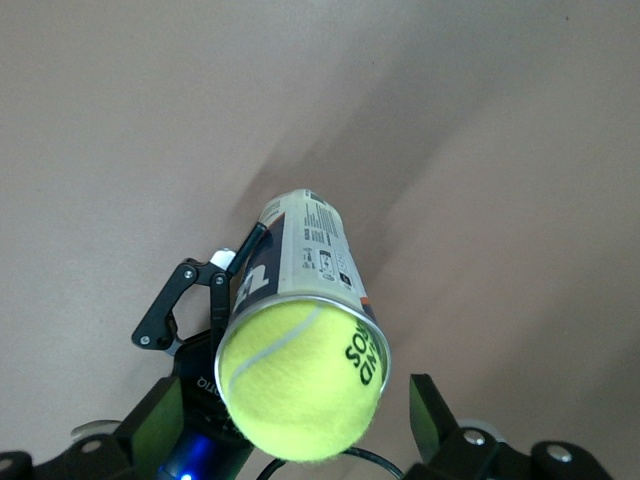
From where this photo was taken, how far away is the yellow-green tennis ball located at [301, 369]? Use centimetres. 14.5
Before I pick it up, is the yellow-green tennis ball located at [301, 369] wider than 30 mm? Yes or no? yes
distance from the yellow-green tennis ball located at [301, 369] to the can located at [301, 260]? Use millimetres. 56
